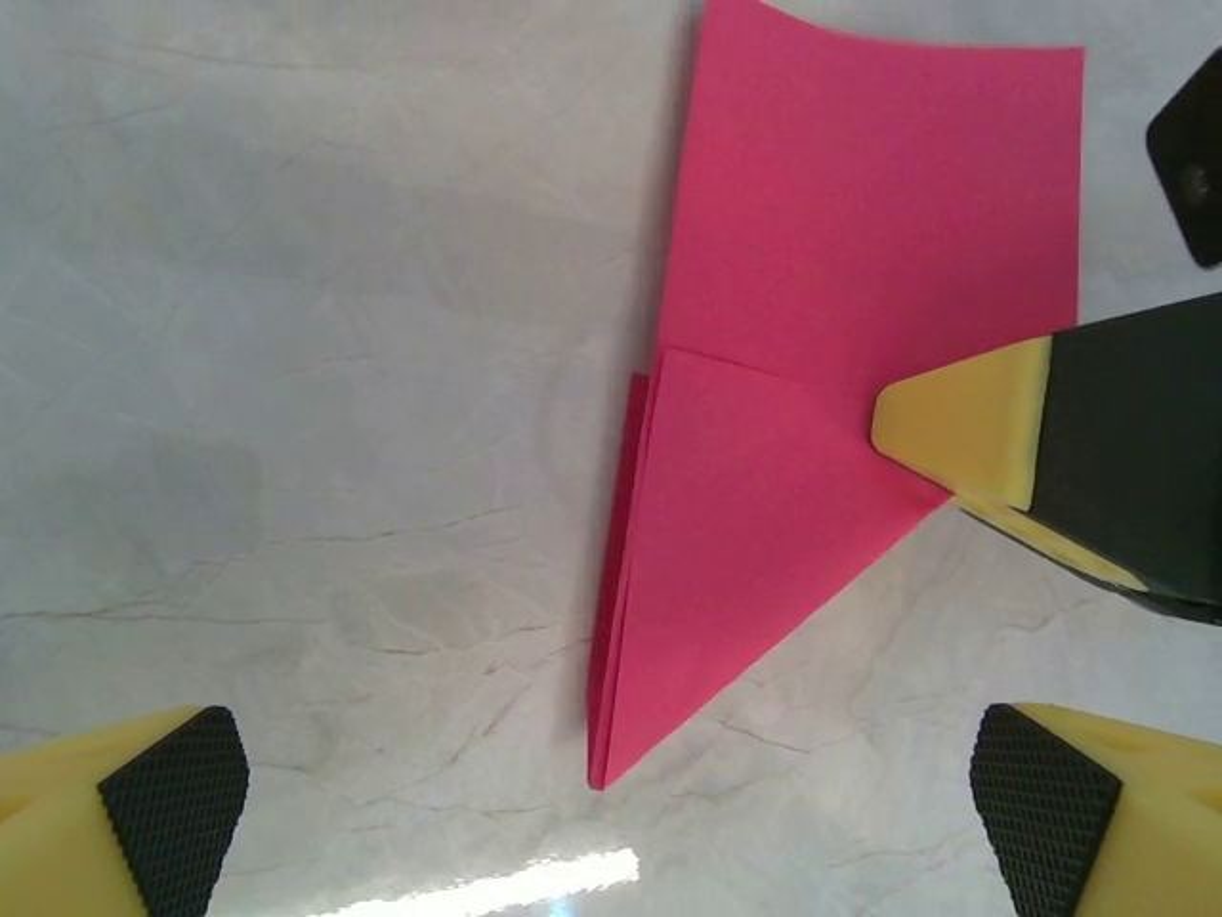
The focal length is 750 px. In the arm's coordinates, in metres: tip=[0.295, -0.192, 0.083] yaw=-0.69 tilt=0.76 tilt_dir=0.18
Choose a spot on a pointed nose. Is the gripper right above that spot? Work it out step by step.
Pointed nose: at (606, 767)
Where the gripper would land: (432, 667)
Offset right in the picture ≈ 0.038 m
Offset up in the picture ≈ -0.023 m
Picture right, in the arm's axes = (cos(yaw), sin(yaw)) = (cos(-0.69), sin(-0.69)) = (0.771, -0.637)
Picture up, in the arm's axes = (-sin(yaw), cos(yaw)) = (0.637, 0.771)
Move = offset right × picture right + offset up × picture up = 0.038 × (0.771, -0.637) + (-0.023) × (0.637, 0.771) = (0.015, -0.042) m
New position = tip + move = (0.295, -0.192) + (0.015, -0.042) = (0.310, -0.234) m
Length of the move = √(0.015² + (-0.042)²) = 0.045 m
Lined up (within 0.02 m)? 0.045 ≥ 0.02, so no
